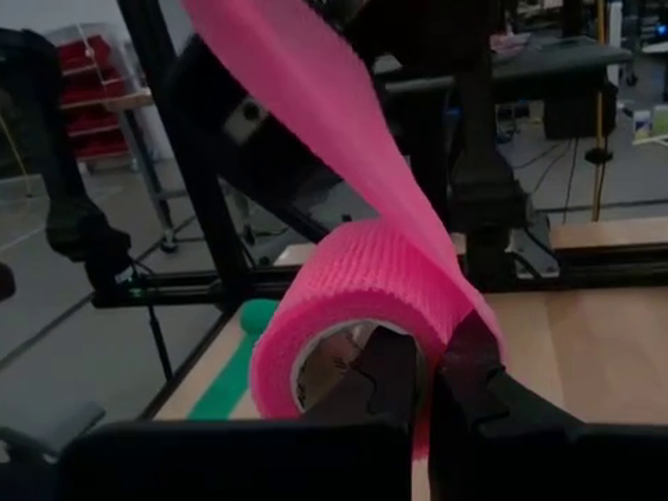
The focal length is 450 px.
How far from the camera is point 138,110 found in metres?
2.972

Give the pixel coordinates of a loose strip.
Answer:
(295, 84)

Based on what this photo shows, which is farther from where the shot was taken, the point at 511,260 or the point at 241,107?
the point at 511,260

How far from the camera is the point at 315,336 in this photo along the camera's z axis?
0.311 ft

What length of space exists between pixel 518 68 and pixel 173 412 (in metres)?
0.813

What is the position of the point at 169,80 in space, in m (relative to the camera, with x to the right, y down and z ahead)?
(-0.059, -0.061, 0.166)

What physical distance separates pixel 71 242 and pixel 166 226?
2528 millimetres

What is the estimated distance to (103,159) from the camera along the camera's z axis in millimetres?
5013

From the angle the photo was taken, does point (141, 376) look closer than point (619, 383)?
No

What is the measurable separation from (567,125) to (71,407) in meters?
3.488

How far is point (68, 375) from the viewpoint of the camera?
197.0cm

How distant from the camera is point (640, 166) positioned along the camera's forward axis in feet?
8.993

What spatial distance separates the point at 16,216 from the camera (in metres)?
4.567

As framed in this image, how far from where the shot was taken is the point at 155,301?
0.742 metres

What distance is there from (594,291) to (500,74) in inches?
19.45

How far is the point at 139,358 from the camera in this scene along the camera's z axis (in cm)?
196.6

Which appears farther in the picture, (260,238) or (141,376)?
(260,238)

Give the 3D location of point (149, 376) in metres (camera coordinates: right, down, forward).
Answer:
(-0.725, 0.498, 1.825)
